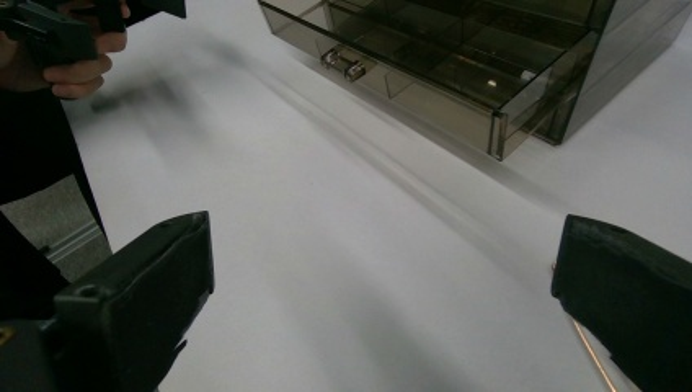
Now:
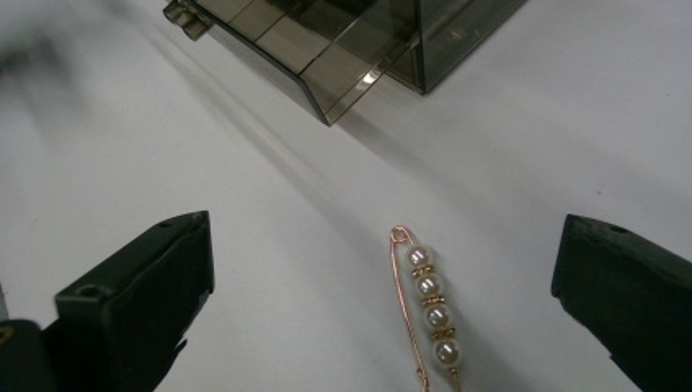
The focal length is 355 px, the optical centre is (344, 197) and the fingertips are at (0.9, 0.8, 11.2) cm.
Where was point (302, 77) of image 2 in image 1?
[501, 112]
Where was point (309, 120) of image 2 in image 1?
[448, 160]
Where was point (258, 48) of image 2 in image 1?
[446, 86]
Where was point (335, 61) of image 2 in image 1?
[518, 105]
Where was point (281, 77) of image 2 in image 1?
[460, 114]
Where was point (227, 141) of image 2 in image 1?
[360, 174]
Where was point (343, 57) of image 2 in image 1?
[522, 104]
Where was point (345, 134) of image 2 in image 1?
[483, 176]
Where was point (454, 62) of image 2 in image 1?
[581, 121]
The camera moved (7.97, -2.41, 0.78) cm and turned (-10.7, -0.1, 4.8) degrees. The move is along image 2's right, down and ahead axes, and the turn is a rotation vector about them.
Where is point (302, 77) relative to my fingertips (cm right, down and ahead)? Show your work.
Same point in image 1: (501, 112)
Lens distortion: small
Corrected for the turn = (501, 112) rotated by (10.7, 0.1, -4.8) degrees = (502, 23)
Shift in x = 502 − 302 = 200 px
Pixels from centre = 502 − 344 = 158 px
Depth = (focal length × move right − pixels from centre × move ahead) ÷ shift = (355 × 7.97 − 158 × 0.78) ÷ 200 = (2829.35 − 123.24) ÷ 200 = 2706.11 ÷ 200 = 13.5 cm
Right of the camera = (x − centre x) × depth ÷ focal length = (302 − 344) × 13.5 ÷ 355 = -1.6 cm
Down from the camera = (y − centre y) × depth ÷ focal length = (77 − 197) × 13.5 ÷ 355 = -4.6 cm
From the fingertips = (right, down, depth) − fingertips = (-1.6, -4.6, 13.5) − (0.9, 0.8, 11.2) = (-2.5, -5.4, 2.3) cm
Between the fingers? no
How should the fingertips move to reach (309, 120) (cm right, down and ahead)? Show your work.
Same point in image 1: (448, 160)
Lens distortion: small
Corrected for the turn = (448, 160) rotated by (10.7, 0.1, -4.8) degrees = (446, 82)
Shift in x = 446 − 309 = 137 px
Pixels from centre = 446 − 344 = 102 px
Depth = (focal length × move right − pixels from centre × move ahead) ÷ shift = (355 × 7.97 − 102 × 0.78) ÷ 137 = (2829.35 − 79.56) ÷ 137 = 2749.79 ÷ 137 = 20.1 cm
Right of the camera = (x − centre x) × depth ÷ focal length = (309 − 344) × 20.1 ÷ 355 = -2.0 cm
Down from the camera = (y − centre y) × depth ÷ focal length = (120 − 197) × 20.1 ÷ 355 = -4.4 cm
From the fingertips = (right, down, depth) − fingertips = (-2.0, -4.4, 20.1) − (0.9, 0.8, 11.2) = (-2.9, -5.2, 8.9) cm
Between the fingers? no
